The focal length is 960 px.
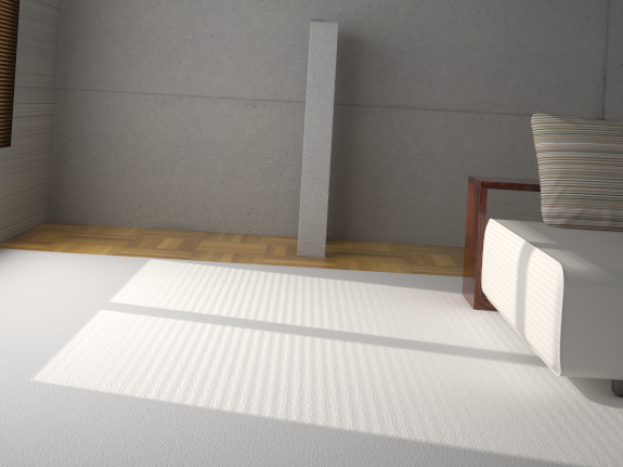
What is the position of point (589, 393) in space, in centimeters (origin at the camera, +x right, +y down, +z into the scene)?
(112, 63, 402)

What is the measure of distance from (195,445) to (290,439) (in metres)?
0.32

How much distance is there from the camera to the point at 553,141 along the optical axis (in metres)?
5.27

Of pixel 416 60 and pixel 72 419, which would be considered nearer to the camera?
pixel 72 419

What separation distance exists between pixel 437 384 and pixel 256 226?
4.00 m

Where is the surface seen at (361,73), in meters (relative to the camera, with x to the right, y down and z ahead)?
(0.41, -1.29, 7.67)

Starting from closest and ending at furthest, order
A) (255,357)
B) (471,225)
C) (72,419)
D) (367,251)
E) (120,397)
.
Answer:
(72,419) → (120,397) → (255,357) → (471,225) → (367,251)

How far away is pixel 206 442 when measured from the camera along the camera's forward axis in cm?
320

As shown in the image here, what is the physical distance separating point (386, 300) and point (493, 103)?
9.07ft

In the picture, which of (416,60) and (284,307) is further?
(416,60)

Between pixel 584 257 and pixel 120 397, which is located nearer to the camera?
pixel 120 397

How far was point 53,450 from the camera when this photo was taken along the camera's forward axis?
305 centimetres

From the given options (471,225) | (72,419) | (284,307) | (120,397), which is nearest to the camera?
(72,419)

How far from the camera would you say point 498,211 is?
7826 mm

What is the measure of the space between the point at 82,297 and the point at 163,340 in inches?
37.4

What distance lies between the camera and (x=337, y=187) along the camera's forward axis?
7797mm

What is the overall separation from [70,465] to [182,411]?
23.6 inches

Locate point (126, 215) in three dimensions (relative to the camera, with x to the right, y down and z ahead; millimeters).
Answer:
(-1506, -151, 7820)

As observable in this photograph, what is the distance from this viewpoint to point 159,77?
7667mm

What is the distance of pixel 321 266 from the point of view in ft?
21.6

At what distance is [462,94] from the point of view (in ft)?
25.2

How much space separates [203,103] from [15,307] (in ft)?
10.6

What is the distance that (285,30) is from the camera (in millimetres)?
7617
